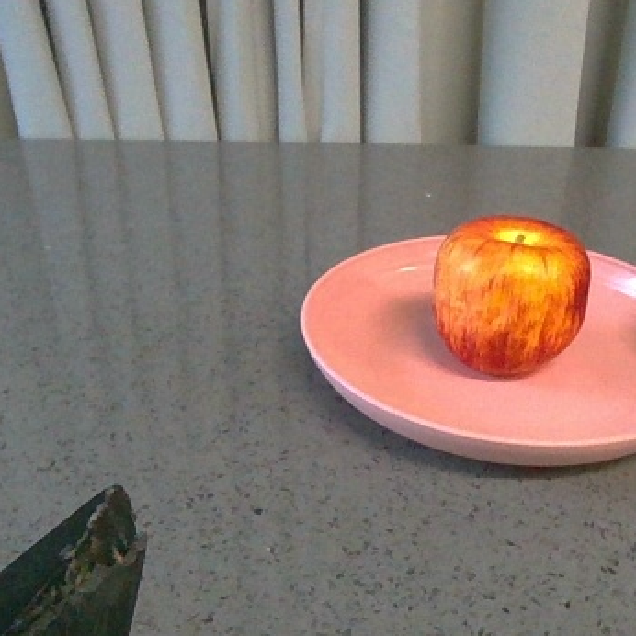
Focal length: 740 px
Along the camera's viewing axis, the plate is 37 cm out.
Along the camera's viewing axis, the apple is 30 cm out.
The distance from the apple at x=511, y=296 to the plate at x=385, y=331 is 8 cm.
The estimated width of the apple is 7 cm.
